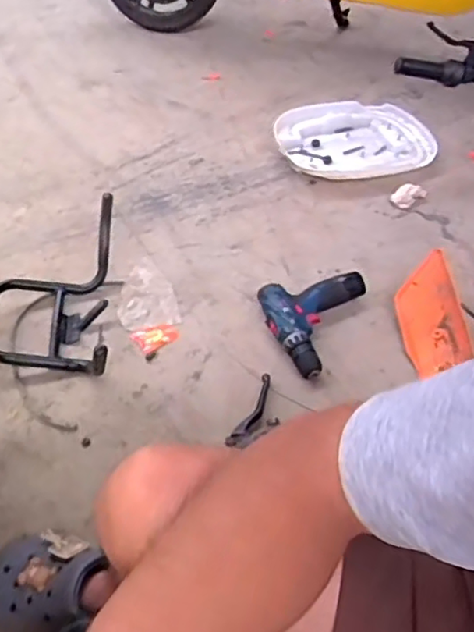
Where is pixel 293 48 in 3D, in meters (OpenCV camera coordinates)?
(0.157, -0.741, 1.670)

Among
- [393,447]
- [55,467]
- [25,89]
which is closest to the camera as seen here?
[393,447]

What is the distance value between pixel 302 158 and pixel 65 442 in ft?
2.471

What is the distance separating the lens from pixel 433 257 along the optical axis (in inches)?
40.53

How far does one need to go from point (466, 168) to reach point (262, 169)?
445mm

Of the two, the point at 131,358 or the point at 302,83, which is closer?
the point at 131,358

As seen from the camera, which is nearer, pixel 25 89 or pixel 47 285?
pixel 47 285

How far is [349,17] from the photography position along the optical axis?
1.792 metres

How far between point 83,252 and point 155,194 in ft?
0.735

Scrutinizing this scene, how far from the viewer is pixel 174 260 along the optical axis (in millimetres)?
1120

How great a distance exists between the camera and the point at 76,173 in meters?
1.257

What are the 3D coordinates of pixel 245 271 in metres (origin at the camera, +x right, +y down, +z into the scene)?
(0.015, -0.079, 1.101)

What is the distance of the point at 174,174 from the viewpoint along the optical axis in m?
1.275

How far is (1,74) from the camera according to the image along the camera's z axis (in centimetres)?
147.3

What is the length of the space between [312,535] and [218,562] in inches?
1.91

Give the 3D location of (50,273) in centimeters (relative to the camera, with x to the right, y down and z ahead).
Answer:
(-32.6, -7.5, 107.6)

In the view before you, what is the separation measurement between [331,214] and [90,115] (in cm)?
62.3

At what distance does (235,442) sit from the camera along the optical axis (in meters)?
0.881

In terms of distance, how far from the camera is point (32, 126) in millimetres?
1365

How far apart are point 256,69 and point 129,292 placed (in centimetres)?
81.7

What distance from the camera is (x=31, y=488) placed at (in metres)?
0.836

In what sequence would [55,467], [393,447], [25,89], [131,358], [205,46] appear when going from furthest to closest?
[205,46] → [25,89] → [131,358] → [55,467] → [393,447]

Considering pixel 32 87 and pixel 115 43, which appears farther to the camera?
pixel 115 43
